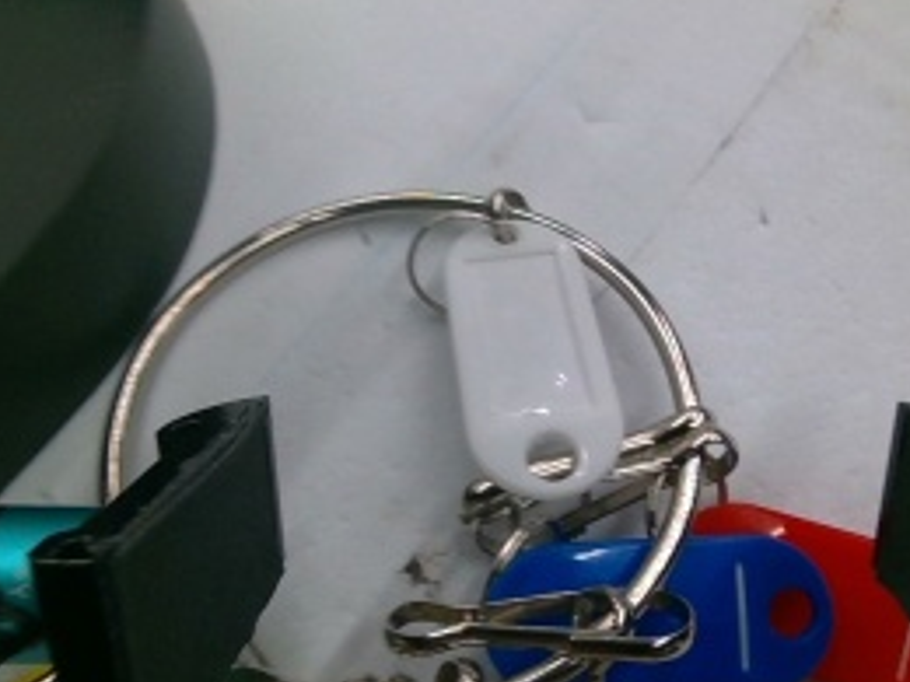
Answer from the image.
In the photo, the white tag seen at [544, 410] appears, relative to the red tag seen at [883, 662], more to the left.
The horizontal direction the white tag seen at [544, 410] must move in the image to reach the blue tag seen at [747, 582] is right.
In image terms, the vertical direction the white tag seen at [544, 410] must move to reach the blue tag seen at [747, 582] is down.
Sliding the white tag seen at [544, 410] over to the red tag seen at [883, 662] would move it in the image in this vertical direction: down.
